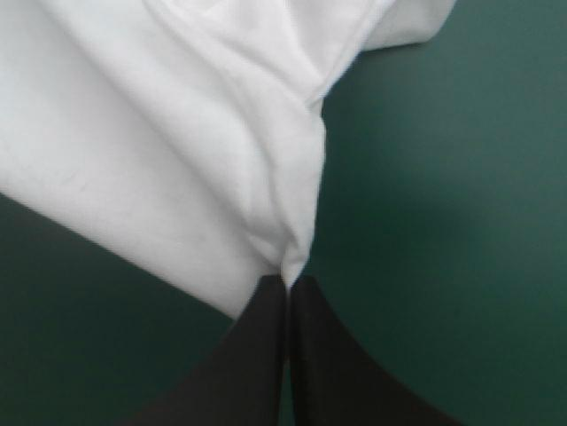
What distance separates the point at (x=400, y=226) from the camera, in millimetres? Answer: That's 159 millimetres.
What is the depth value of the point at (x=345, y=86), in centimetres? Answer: About 15 centimetres from the camera.
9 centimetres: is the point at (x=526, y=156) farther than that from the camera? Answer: yes
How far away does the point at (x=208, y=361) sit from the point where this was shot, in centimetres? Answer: That's 8 centimetres.
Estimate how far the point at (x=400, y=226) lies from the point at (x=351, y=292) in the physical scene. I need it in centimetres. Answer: My estimate is 3 centimetres.
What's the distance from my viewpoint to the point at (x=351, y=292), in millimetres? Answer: Roughly 166 millimetres.
